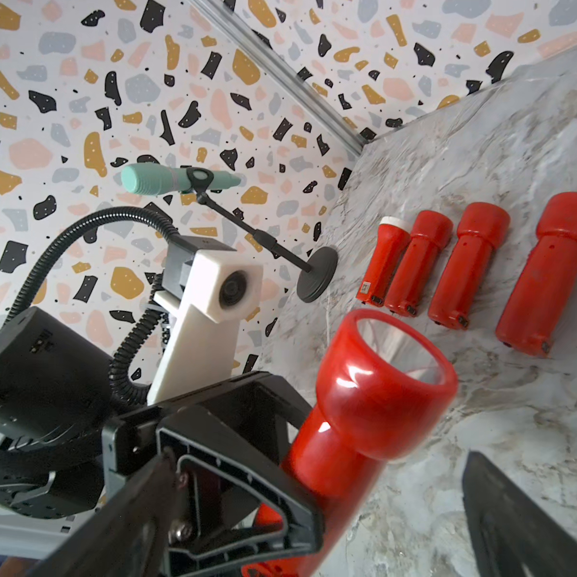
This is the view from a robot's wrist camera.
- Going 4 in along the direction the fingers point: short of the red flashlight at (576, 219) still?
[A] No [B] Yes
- [B]
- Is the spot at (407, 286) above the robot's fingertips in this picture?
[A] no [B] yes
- [B]
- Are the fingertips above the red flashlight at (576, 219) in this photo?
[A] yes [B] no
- [B]
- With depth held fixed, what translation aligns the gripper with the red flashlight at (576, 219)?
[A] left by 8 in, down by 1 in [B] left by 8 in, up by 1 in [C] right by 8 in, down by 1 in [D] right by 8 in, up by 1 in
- [D]
